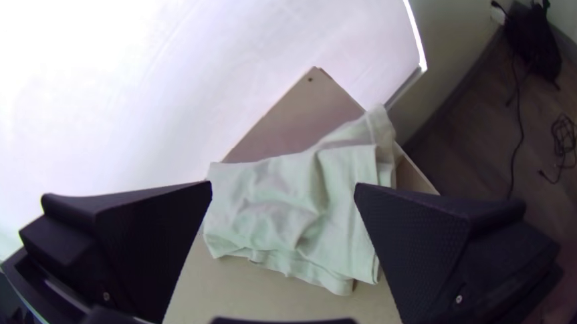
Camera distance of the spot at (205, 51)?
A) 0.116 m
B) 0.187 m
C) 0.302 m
C)
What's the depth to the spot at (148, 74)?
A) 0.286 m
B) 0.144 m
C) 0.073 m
A)
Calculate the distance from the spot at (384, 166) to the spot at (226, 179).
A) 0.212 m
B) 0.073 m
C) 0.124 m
A)
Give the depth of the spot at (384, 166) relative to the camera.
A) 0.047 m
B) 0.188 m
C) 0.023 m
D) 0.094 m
B)
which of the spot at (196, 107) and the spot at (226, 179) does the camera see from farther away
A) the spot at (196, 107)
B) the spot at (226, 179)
A)
